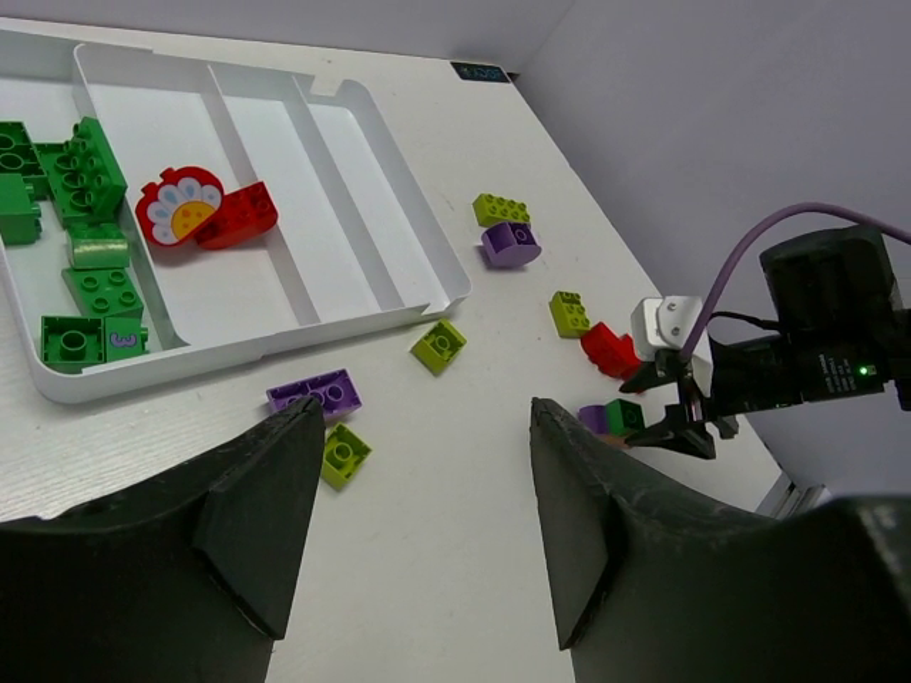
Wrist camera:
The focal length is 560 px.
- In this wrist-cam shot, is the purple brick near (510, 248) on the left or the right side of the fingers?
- For alignment with the purple brick near (510, 248), the direction of travel is right.
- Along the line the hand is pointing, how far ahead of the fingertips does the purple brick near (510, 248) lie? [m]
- Along the tool axis, the purple brick near (510, 248) sits beyond the tool tip by 0.361 m.
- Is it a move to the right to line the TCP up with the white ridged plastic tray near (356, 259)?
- no
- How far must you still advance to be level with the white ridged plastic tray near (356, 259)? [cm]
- Ignoring sideways offset, the white ridged plastic tray near (356, 259) is ahead of the fingertips along the approach axis by 29.7 cm.
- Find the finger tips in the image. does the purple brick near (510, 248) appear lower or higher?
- In the image, the purple brick near (510, 248) appears higher than the finger tips.
